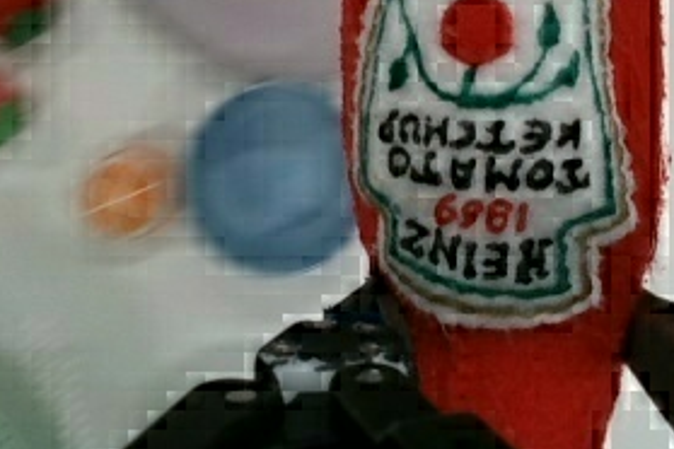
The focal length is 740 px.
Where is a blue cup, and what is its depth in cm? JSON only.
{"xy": [266, 165], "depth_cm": 44.0}
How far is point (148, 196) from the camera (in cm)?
43.3
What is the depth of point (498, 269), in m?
0.13
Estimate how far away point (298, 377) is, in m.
0.11
